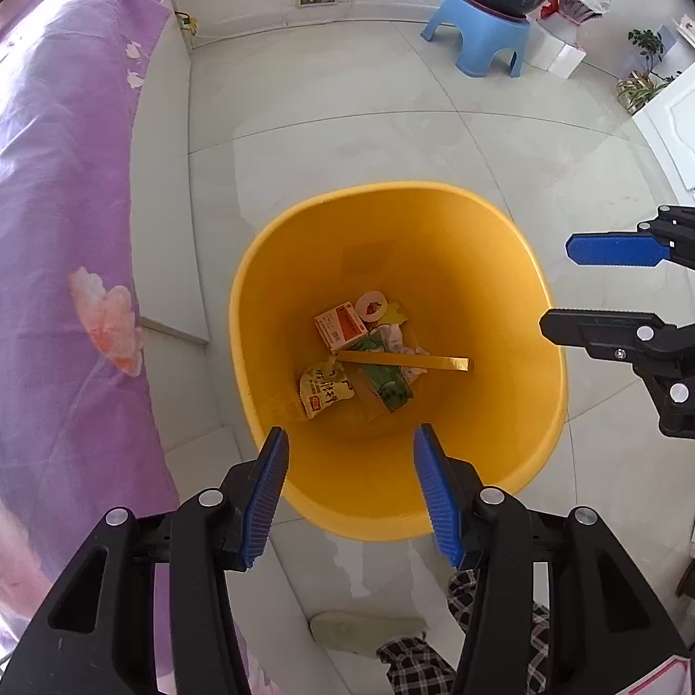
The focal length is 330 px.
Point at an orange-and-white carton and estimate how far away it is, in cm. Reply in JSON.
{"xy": [343, 326], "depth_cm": 38.5}
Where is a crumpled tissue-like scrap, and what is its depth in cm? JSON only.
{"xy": [393, 337], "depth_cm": 38.3}
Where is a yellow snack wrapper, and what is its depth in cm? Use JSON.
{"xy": [324, 393], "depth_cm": 36.0}
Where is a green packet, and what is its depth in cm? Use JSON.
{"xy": [387, 385], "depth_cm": 37.7}
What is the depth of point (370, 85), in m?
0.621
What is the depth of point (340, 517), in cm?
17.3
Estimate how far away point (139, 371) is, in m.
0.180
